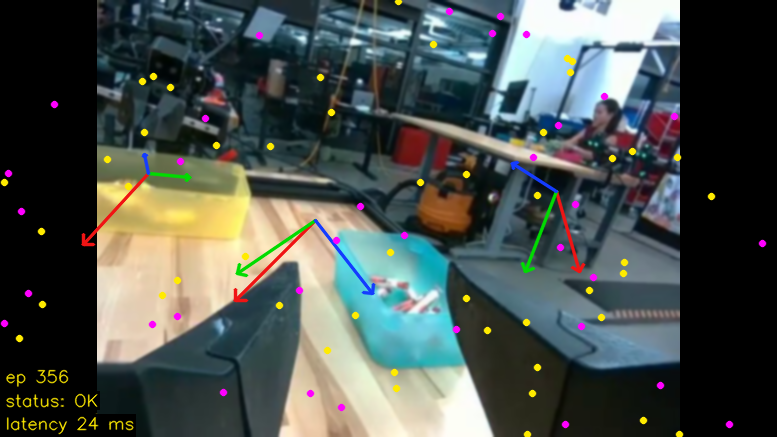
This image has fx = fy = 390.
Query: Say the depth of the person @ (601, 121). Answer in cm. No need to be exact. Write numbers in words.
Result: three hundred nineteen centimetres
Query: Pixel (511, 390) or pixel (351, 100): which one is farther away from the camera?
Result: pixel (351, 100)
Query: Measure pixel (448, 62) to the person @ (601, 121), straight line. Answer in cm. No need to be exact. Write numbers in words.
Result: two hundred thirty-two centimetres
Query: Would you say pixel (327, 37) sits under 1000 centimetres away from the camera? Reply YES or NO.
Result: YES
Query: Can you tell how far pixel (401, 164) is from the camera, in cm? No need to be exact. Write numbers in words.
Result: five hundred fifty-five centimetres
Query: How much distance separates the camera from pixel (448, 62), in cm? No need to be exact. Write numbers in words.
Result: four hundred ninety-seven centimetres
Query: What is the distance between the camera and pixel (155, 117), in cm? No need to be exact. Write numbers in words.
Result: forty-four centimetres
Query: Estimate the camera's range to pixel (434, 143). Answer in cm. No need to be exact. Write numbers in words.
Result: three hundred eighty-eight centimetres
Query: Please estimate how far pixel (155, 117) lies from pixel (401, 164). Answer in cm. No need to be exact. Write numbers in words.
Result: five hundred sixteen centimetres
